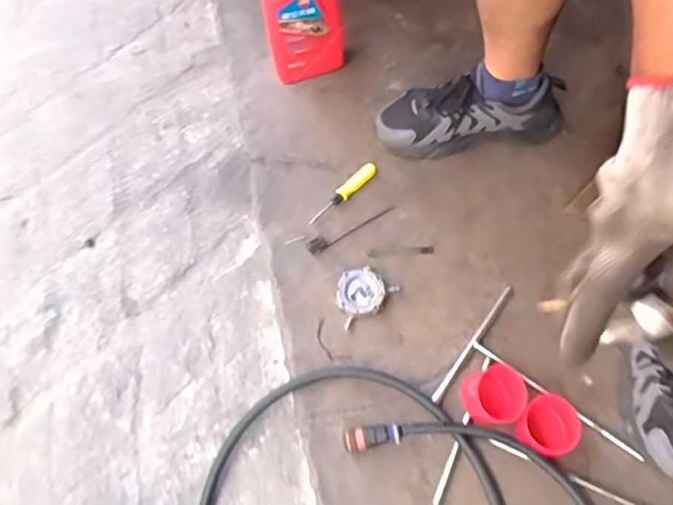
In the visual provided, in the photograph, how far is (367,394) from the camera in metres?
0.757

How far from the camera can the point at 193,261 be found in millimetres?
875

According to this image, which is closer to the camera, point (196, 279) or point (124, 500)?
point (124, 500)

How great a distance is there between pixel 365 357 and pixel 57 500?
0.430 m

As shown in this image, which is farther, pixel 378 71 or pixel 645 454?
pixel 378 71

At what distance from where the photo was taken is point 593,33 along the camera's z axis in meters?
1.023

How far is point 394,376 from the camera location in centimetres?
76.8

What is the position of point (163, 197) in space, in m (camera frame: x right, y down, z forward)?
(-0.272, -0.086, 0.935)

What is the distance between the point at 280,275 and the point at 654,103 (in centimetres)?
60.0

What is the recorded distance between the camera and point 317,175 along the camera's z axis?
2.993 feet

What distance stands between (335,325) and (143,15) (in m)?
0.758

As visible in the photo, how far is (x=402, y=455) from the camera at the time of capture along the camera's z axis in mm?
716

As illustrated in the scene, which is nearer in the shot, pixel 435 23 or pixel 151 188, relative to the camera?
pixel 151 188

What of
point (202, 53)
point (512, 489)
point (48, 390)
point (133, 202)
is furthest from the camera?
point (202, 53)

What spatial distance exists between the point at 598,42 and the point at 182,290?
833 mm

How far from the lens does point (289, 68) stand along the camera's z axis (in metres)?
0.965

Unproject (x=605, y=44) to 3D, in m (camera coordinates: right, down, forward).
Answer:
(0.484, -0.374, 1.019)

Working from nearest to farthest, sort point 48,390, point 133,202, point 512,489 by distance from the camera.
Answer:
point 512,489 → point 48,390 → point 133,202

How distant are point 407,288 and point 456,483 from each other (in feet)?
0.855

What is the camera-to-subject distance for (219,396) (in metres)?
0.784

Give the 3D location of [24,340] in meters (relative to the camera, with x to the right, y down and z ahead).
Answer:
(-0.448, 0.126, 0.866)

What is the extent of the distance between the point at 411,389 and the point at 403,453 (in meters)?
0.082

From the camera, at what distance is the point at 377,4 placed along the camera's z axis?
1.099m
